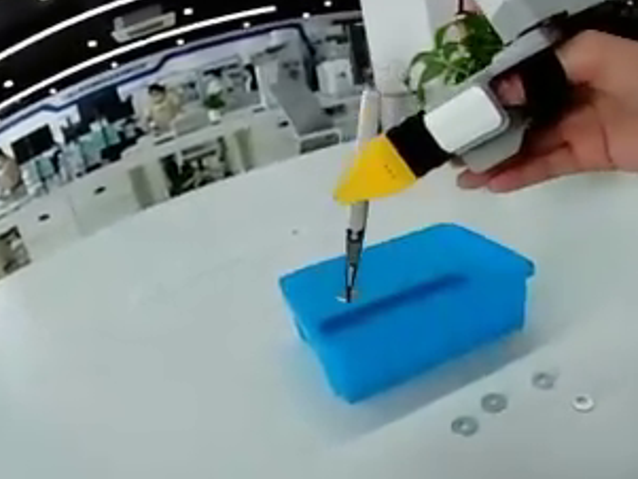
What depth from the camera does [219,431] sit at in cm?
29.0

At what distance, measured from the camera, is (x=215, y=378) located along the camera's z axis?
1.152 ft

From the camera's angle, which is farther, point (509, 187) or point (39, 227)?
point (39, 227)

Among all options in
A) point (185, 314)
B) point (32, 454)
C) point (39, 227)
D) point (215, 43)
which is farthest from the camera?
point (215, 43)

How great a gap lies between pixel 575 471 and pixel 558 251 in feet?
0.907

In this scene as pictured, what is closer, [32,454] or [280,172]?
[32,454]

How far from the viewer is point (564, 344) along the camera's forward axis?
0.935 feet

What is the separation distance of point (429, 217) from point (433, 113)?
0.396 m

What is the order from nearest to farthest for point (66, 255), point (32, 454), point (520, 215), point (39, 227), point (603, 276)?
point (32, 454) < point (603, 276) < point (520, 215) < point (66, 255) < point (39, 227)

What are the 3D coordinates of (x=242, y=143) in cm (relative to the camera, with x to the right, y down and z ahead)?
(-51.2, -65.2, 291.3)

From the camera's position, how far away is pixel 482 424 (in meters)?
0.240

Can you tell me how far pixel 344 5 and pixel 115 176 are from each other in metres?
3.628

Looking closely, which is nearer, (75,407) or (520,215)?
(75,407)

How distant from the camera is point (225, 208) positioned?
0.843 metres

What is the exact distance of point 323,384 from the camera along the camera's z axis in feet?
1.027

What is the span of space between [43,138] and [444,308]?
4.892m

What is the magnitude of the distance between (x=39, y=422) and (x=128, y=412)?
0.118m

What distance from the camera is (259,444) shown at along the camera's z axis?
271mm

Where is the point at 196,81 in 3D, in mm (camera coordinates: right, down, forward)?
(-1381, -1792, 4645)

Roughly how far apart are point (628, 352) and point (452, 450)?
0.513ft

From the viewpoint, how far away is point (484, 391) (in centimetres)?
26.7

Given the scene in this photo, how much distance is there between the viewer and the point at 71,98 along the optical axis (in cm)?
431.2

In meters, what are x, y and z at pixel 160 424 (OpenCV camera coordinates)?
(-0.128, 0.138, 0.310)
